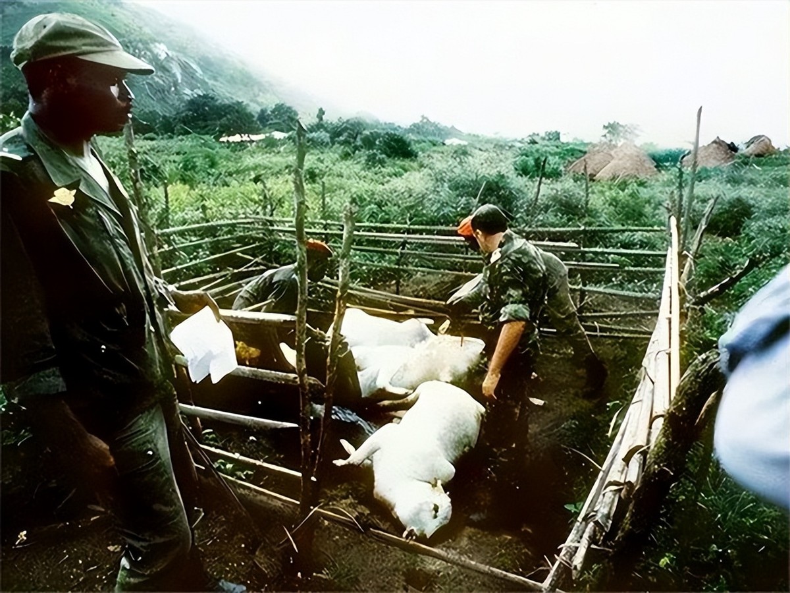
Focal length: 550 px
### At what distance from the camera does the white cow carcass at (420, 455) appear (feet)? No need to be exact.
around 10 feet

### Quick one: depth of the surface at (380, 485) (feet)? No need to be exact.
around 10 feet

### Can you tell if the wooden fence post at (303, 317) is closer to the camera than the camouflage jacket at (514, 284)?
yep

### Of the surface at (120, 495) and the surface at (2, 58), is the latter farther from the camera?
yep

